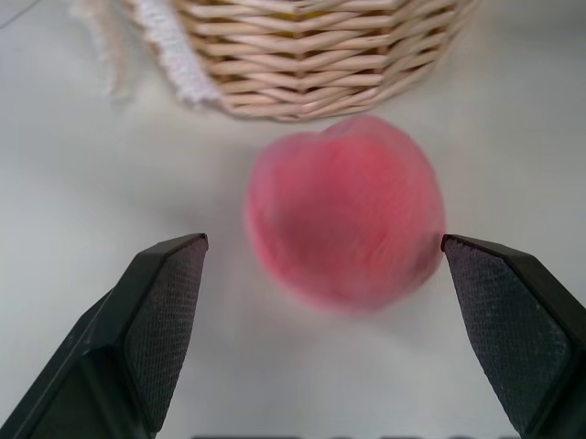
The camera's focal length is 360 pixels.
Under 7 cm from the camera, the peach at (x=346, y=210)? No.
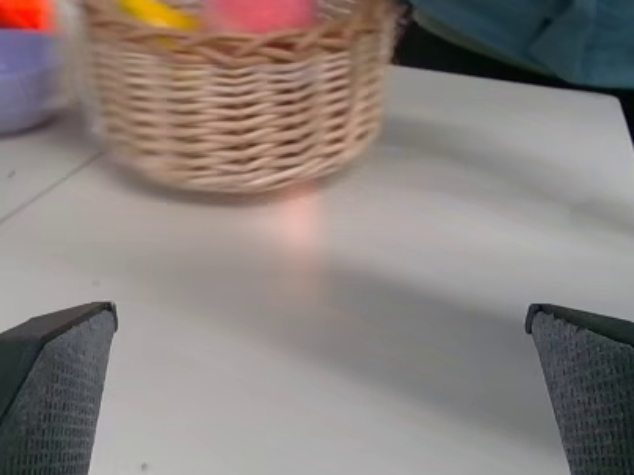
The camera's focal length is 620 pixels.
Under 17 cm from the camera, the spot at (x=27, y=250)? No.
